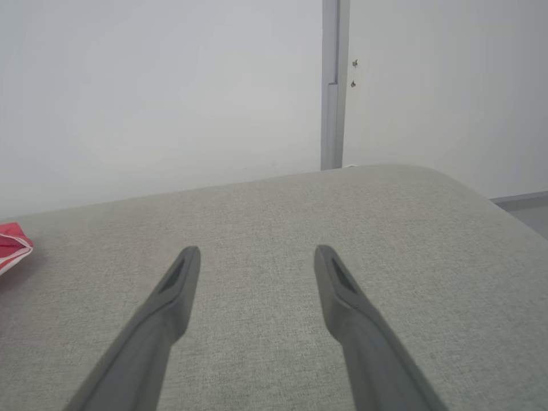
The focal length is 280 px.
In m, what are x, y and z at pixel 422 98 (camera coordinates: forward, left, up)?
(0.650, -0.327, 0.237)

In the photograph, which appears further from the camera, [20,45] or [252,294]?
[20,45]

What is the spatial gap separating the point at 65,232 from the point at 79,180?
0.843ft

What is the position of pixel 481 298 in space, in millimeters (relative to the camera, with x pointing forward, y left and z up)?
(226, -158, -71)

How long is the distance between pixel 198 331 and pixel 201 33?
47.2cm

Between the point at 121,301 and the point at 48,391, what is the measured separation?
0.248 feet

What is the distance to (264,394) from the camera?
17.4 cm

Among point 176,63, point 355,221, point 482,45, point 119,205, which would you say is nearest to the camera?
point 355,221

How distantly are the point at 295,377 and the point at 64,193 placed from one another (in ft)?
1.920

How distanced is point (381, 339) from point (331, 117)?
0.594m

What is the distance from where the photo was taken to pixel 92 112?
48.5 centimetres

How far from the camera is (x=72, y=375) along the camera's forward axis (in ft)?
0.599

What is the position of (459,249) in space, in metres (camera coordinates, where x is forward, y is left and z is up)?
(0.276, -0.172, -0.041)

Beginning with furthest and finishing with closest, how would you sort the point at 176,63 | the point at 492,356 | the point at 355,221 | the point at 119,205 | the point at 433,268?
the point at 176,63 > the point at 119,205 > the point at 355,221 > the point at 433,268 > the point at 492,356

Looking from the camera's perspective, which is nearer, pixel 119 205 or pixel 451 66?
pixel 119 205

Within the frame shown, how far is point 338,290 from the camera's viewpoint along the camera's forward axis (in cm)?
8.6

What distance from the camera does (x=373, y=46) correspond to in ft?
1.871

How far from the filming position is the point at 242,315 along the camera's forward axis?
0.712ft

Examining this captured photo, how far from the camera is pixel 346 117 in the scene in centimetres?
63.1

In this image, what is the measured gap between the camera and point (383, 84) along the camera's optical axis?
2.016 feet

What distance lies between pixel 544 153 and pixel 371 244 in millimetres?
852

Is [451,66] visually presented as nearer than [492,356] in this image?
No

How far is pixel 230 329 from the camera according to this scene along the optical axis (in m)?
0.208
